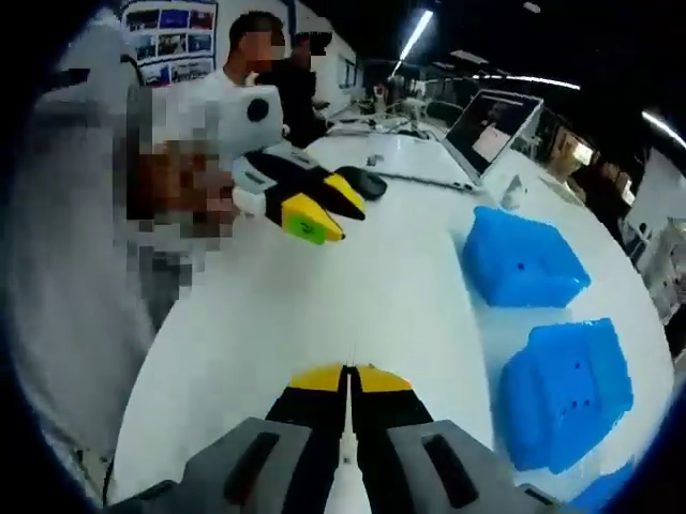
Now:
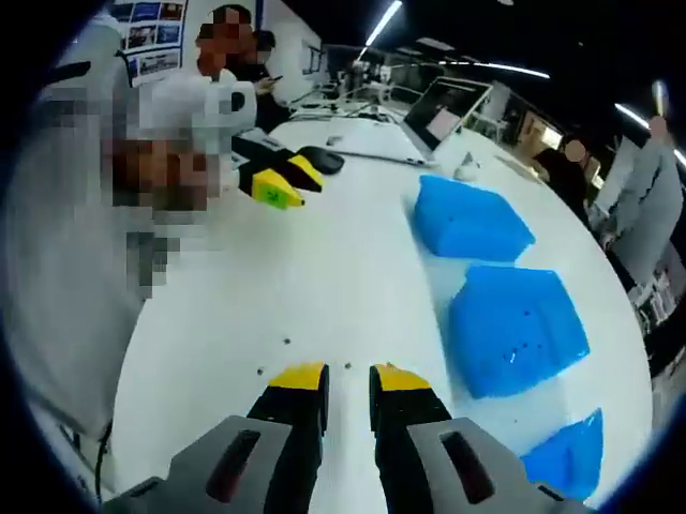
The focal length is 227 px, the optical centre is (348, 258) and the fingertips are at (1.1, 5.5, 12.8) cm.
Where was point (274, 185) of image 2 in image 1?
[309, 215]
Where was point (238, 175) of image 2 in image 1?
[264, 200]
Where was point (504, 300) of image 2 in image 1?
[559, 355]
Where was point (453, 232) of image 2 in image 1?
[514, 279]
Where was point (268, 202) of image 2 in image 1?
[302, 236]
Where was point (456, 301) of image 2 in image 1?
[512, 362]
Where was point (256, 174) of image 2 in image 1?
[286, 200]
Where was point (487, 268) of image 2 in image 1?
[549, 326]
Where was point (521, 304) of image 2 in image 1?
[574, 356]
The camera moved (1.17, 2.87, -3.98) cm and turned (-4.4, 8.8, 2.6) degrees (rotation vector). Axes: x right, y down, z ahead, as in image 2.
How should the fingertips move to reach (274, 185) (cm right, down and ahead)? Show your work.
Same point in image 1: (309, 215)
Lens distortion: too large to triangulate
Depth ~ 18.0 cm
Right of the camera ~ -6.4 cm
Down from the camera ~ -6.3 cm
Offset = (right, down, depth) - fingertips = (-6.4, -6.3, 18.0) - (1.1, 5.5, 12.8) = (-7.5, -11.8, 5.2) cm
If I closed now, would that point be between the fingertips? no
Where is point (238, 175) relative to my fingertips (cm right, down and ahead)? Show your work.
Same point in image 1: (264, 200)
Lens distortion: too large to triangulate
Depth ~ 18.1 cm
Right of the camera ~ -10.2 cm
Down from the camera ~ -7.8 cm
Offset = (right, down, depth) - fingertips = (-10.2, -7.8, 18.1) - (1.1, 5.5, 12.8) = (-11.3, -13.3, 5.3) cm
If I closed now, would that point be between the fingertips? no
